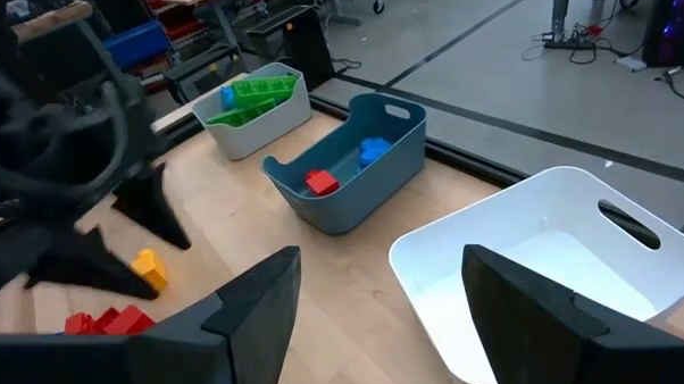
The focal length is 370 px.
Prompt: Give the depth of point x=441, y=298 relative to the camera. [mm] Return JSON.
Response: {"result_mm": 350}

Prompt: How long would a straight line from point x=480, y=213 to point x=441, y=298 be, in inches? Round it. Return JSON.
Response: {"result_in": 4}

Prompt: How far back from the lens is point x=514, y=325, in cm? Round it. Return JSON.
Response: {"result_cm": 8}

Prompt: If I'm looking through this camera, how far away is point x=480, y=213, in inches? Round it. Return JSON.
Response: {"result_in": 13}

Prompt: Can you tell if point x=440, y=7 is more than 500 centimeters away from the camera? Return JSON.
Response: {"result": false}

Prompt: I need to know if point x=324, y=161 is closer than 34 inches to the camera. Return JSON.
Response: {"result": true}

